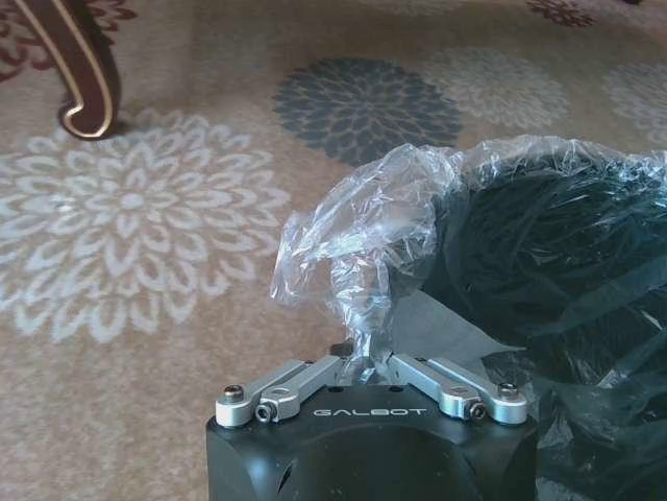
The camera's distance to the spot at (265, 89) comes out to 32 in.
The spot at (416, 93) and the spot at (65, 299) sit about 29 in from each other.
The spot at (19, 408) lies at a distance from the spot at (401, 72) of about 35 in.
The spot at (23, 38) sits 32 in from the camera.
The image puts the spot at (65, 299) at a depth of 19 in.
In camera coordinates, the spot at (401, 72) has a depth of 36 in.
